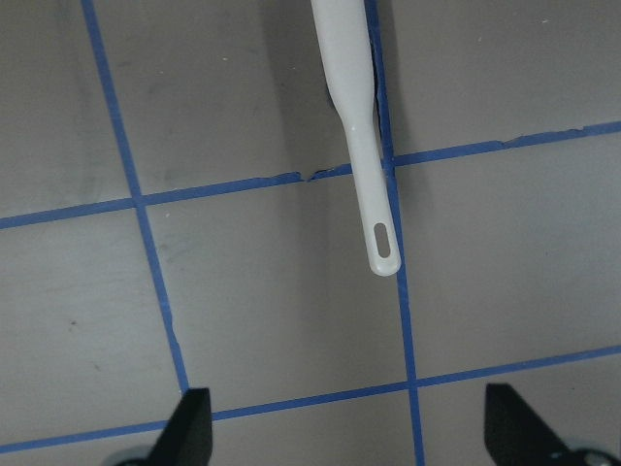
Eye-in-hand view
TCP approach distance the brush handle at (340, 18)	8 inches.
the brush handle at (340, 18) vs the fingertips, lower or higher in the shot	Higher.
